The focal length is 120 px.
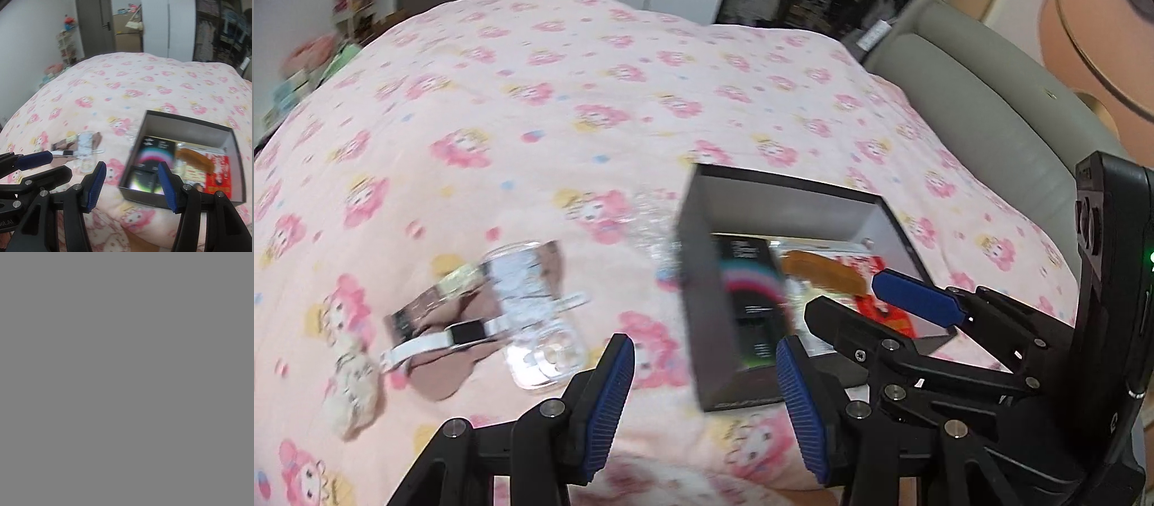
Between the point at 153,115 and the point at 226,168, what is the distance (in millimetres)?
285

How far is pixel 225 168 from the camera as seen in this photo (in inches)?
9.56

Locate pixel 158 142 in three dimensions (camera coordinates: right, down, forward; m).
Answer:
(0.097, 0.049, 0.342)

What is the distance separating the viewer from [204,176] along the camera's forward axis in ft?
0.807

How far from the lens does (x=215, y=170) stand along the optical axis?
24.8 centimetres

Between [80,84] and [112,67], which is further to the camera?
[112,67]

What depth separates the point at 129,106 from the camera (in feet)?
1.690

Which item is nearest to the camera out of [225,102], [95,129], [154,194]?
[154,194]

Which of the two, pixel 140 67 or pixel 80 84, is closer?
pixel 80 84

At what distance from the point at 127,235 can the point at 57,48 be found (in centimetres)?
271.1

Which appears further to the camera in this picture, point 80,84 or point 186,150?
point 80,84

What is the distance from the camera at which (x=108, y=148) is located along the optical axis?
38.0 centimetres

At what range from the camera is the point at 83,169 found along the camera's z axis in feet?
1.089

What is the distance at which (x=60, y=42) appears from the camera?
1655mm

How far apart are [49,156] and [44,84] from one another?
6.849ft

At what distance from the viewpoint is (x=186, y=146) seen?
332 millimetres

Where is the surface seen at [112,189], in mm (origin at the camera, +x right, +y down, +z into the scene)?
(-39, 169, 285)

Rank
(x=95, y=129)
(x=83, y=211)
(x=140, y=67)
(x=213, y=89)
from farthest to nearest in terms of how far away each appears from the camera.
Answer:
(x=140, y=67) > (x=213, y=89) > (x=95, y=129) > (x=83, y=211)

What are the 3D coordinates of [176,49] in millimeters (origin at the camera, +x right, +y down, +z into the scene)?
(737, -1160, 1413)

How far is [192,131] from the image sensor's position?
1.113 ft

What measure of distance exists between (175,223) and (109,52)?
2757mm

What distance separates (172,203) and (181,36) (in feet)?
6.350

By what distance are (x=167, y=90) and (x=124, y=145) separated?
392 millimetres
